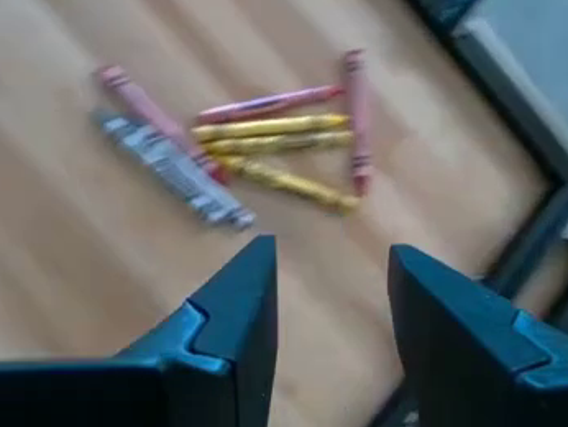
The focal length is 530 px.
> As the frame is displayed, does the red crayon at (114, 79) sit down or up from the yellow crayon at (256, 171)?
up
> Which direction in the image should the yellow crayon at (256, 171) move to be in line with the gripper? Say right or left.
right
> I'm trying to figure out the layout here. Is the yellow crayon at (256, 171) on the left or the right of the red crayon at (114, 79) in the photo?
right
> Along the gripper's pointing axis, does a displacement of 45 centimeters leave the fingertips short of the plane level with the red crayon at (114, 79)? (yes/no)
No
